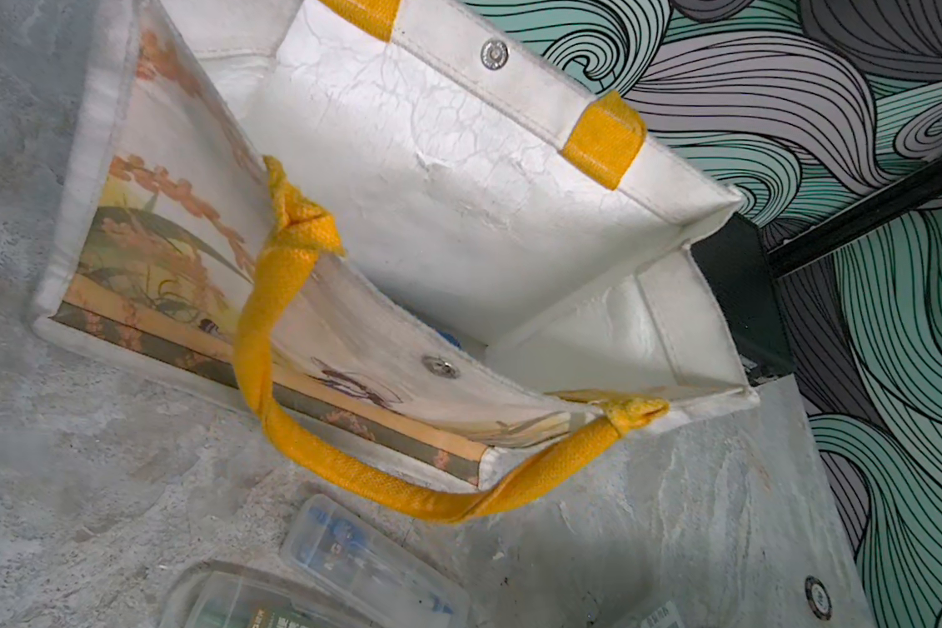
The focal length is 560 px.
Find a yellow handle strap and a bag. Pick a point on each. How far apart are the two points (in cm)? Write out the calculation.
Yellow handle strap: at (301, 239), depth ~ 16.6 cm
Bag: at (335, 159), depth ~ 30.4 cm
Gap in the image plane ~ 6.2 cm
Depth gap = 30.4 - 16.6 = 13.8 cm
Straight-line distance = sqrt(gap in the image plane**2 + depth gap**2) = sqrt(6.2**2 + 13.8**2) = 15.1 cm
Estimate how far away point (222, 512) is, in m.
0.33
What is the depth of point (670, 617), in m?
0.45
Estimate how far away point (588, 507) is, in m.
0.48
